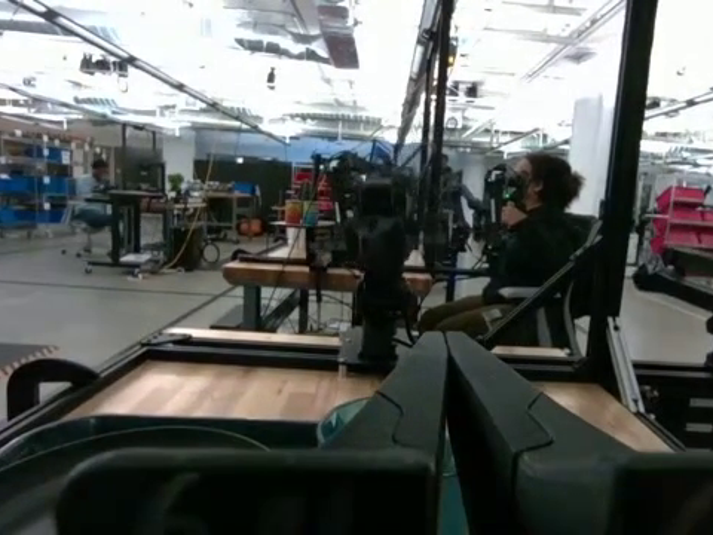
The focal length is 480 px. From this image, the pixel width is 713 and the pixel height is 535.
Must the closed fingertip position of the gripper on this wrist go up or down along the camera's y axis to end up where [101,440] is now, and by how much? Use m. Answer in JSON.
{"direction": "down", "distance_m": 0.147}

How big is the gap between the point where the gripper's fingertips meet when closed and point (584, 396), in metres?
0.681

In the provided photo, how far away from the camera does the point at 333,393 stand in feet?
2.237

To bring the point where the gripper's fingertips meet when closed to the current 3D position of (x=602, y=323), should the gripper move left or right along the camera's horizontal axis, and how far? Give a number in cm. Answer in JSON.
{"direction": "right", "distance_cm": 37.2}

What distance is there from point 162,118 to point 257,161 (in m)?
1.203

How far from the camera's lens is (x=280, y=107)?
5.541 meters

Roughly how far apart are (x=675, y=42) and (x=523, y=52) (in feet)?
4.439

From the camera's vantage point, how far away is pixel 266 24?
476.9 cm

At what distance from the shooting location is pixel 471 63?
4.929 m

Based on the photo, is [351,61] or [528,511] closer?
[528,511]

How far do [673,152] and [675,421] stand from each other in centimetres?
534.6

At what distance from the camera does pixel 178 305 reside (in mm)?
4309

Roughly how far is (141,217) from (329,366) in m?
5.663

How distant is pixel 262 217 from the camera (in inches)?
228.49

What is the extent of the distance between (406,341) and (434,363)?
72.1 centimetres

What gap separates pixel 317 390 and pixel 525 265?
1.588 metres

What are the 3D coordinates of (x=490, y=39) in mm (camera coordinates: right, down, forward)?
(1285, -2178, 4486)

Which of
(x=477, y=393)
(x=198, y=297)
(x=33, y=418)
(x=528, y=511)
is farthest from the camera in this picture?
(x=198, y=297)

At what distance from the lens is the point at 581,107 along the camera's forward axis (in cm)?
468.7

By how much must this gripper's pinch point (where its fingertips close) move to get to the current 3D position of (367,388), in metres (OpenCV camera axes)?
(-0.004, 0.156, 0.594)

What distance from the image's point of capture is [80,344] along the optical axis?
3303mm

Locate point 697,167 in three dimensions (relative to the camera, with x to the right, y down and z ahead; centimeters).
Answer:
(381.5, -112.7, 500.8)

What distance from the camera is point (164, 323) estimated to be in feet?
12.555

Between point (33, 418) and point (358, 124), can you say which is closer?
point (33, 418)

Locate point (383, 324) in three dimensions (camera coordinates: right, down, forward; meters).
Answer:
(0.045, 0.091, 0.769)

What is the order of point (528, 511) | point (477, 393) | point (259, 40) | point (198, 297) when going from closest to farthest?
point (528, 511)
point (477, 393)
point (198, 297)
point (259, 40)

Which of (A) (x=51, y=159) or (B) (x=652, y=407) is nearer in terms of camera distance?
(B) (x=652, y=407)
